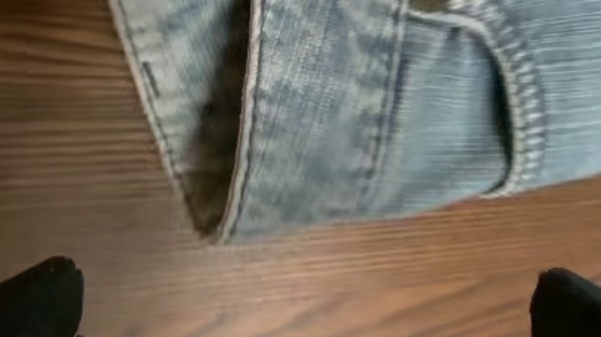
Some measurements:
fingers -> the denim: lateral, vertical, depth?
15 millimeters to the right / 9 millimeters up / 70 millimeters forward
